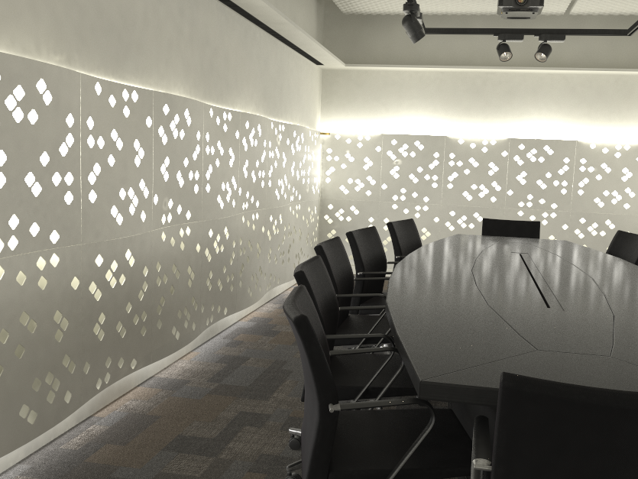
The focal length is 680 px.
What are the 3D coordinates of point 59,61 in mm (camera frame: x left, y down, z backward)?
(963, -660, -2567)

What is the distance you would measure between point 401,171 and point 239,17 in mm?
2606

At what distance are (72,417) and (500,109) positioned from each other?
491 cm

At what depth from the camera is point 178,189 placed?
11.6 feet

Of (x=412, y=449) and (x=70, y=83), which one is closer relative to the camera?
(x=412, y=449)

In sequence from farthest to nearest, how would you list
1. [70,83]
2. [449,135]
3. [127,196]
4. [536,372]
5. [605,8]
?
[449,135] > [605,8] > [127,196] > [70,83] > [536,372]

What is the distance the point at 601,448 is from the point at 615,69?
217 inches

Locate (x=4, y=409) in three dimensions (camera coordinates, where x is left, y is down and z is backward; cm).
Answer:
(104, 56, -228)

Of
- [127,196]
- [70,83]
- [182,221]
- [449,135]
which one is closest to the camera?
[70,83]

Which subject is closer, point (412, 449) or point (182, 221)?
point (412, 449)

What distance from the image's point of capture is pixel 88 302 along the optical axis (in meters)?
2.74

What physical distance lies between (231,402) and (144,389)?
0.46 meters

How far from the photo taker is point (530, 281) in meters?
2.80

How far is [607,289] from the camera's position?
8.72 ft

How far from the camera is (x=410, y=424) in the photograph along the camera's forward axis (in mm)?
1898

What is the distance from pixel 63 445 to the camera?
262cm

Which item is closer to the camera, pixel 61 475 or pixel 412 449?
pixel 412 449

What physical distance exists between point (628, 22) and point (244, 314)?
14.2 ft

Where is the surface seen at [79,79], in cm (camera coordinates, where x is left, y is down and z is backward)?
(90, -60, -259)

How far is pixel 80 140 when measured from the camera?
2.63 meters

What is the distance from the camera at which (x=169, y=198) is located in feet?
11.3

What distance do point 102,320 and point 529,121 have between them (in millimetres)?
4688

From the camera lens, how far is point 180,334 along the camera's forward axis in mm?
3595
